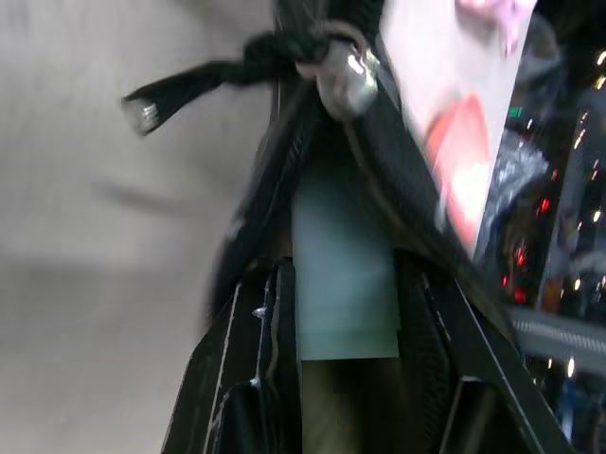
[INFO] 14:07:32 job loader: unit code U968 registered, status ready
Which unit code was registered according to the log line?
U968
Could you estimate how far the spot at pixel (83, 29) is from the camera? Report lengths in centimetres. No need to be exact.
13
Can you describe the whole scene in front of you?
Your black gripper fingers are around a pale green object, with a dark cord and a shiny metal piece just beyond them. A plain grey surface fills the left side. On the right there is a pinkish-orange item on a white surface, beside a dark, cluttered area with small red and white lights.
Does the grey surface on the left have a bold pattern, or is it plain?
Plain, with soft blurry shadows
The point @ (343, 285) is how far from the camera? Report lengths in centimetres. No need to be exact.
9
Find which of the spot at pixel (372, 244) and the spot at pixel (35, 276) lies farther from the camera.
spot at pixel (35, 276)
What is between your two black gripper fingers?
A pale green, block-like object
